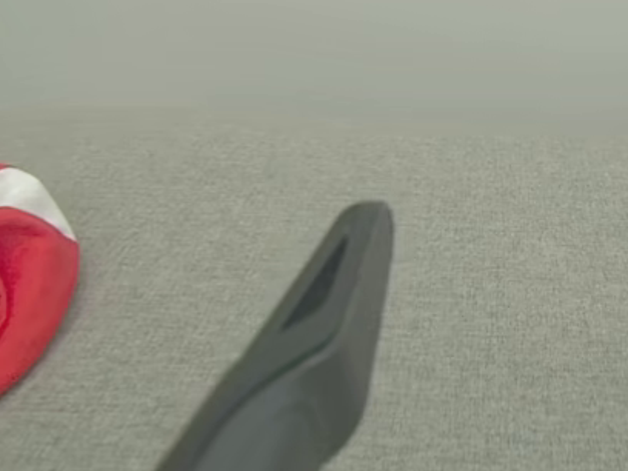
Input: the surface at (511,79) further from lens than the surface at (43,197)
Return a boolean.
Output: true
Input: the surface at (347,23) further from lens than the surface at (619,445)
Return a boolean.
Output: true
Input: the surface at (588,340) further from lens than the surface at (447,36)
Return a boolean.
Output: false
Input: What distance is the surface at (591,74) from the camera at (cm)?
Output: 67.8 centimetres
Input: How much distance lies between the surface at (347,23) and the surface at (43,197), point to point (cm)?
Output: 45.3 centimetres
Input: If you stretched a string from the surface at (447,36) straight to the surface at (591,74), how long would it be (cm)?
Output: 14.3 centimetres
